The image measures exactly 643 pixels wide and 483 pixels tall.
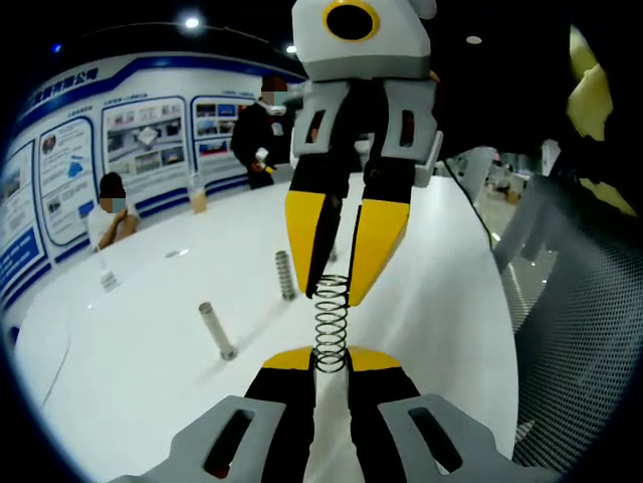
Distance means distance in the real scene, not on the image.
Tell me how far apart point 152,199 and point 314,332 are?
2.17 m

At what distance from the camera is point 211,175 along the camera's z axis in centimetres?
203.8

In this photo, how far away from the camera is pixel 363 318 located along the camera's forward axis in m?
0.20

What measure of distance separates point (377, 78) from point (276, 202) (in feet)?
2.35

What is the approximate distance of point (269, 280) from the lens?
0.928 feet

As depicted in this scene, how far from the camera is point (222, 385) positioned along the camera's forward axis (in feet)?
0.44

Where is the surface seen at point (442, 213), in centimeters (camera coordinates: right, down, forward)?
(31.5, -9.1, 51.3)

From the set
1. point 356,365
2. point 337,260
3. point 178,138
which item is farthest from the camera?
point 178,138

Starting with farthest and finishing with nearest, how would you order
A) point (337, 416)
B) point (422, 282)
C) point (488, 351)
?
point (422, 282)
point (488, 351)
point (337, 416)

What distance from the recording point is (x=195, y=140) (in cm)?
174.5

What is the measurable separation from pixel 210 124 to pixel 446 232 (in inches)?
98.23

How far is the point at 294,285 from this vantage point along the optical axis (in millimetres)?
268

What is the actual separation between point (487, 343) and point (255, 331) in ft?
0.75

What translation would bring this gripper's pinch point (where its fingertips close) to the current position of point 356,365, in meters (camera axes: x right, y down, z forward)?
(0.010, -0.006, -0.031)

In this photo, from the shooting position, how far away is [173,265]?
34.4 cm

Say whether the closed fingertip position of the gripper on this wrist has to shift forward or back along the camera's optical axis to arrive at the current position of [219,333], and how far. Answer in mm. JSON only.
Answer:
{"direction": "forward", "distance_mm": 35}

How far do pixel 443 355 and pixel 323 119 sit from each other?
0.648 ft

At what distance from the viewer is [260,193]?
3.473 feet

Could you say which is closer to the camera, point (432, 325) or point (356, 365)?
point (356, 365)

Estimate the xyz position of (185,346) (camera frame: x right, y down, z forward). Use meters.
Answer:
(-0.146, 0.103, 0.168)

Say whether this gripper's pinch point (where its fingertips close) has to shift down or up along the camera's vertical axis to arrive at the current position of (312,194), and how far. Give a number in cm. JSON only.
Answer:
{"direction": "up", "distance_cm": 8.2}

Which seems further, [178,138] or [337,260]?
[178,138]

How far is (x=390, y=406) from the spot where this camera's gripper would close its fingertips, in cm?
6.6

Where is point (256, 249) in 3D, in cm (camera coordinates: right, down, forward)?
(-12.9, 0.3, 38.3)

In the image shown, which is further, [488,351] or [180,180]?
[180,180]

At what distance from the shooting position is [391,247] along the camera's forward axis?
81mm

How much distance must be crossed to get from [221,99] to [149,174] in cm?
120.9
